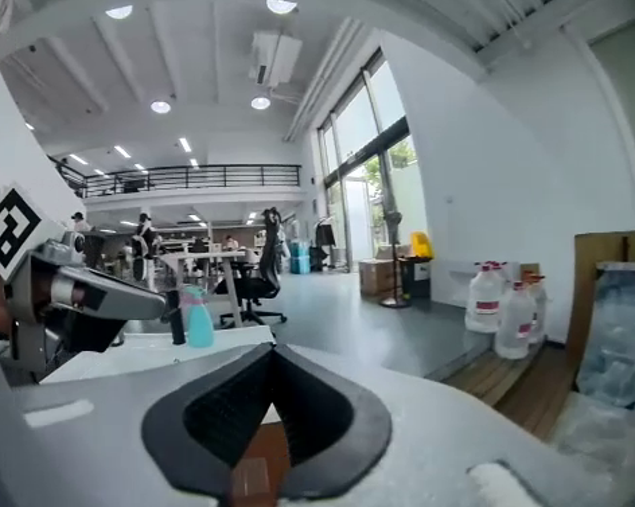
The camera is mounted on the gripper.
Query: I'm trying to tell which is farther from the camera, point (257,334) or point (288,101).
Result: point (288,101)
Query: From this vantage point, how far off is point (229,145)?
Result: 5.98 m
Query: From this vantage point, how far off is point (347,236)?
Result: 4.97 m
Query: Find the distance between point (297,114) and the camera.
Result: 5.24 m
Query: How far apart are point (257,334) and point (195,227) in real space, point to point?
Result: 7.81 m
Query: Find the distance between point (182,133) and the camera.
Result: 5.44 m
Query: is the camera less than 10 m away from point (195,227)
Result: yes
